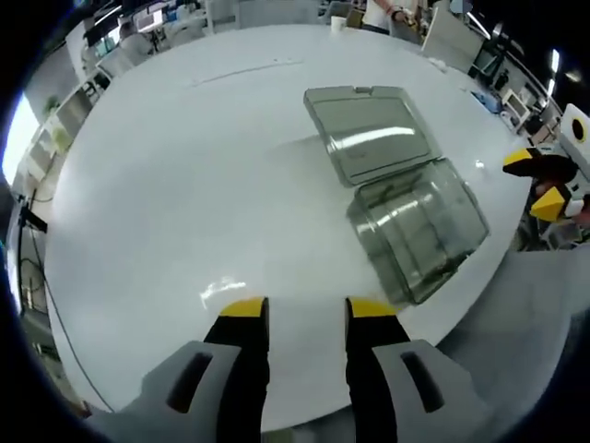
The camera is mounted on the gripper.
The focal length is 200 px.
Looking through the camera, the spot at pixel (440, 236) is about 203 millimeters away.
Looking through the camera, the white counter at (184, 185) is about 209 millimeters away.
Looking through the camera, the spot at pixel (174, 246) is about 177 millimeters away.
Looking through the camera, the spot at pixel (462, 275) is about 187 millimeters away.
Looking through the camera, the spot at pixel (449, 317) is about 164 millimeters away.
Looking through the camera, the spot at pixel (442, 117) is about 337 millimeters away.
